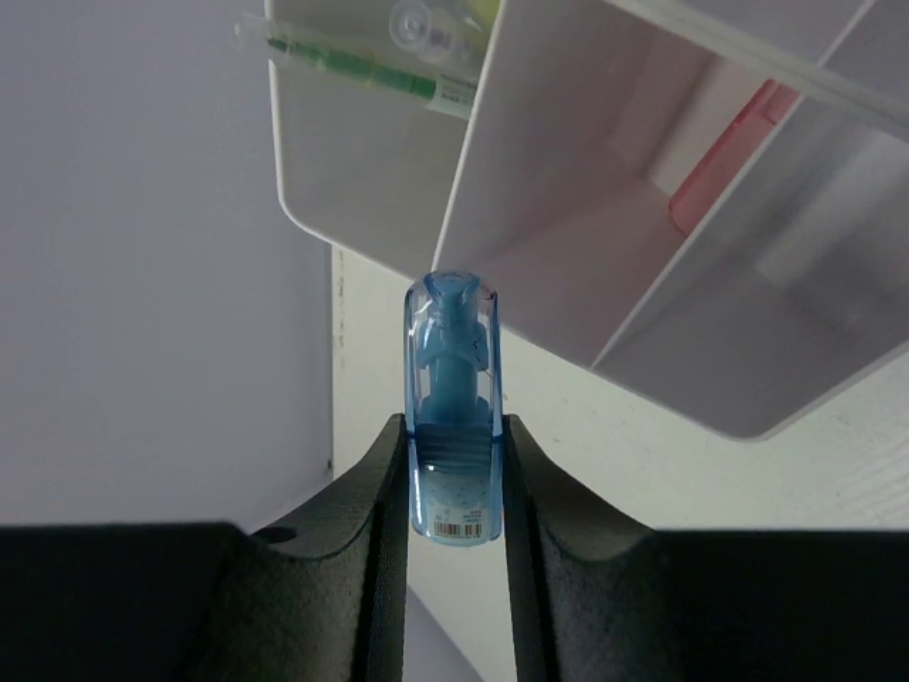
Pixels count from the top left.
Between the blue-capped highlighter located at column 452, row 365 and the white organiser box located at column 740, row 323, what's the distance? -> Measured in 3D, the distance from the blue-capped highlighter located at column 452, row 365 to the white organiser box located at column 740, row 323 is 4.3 inches.
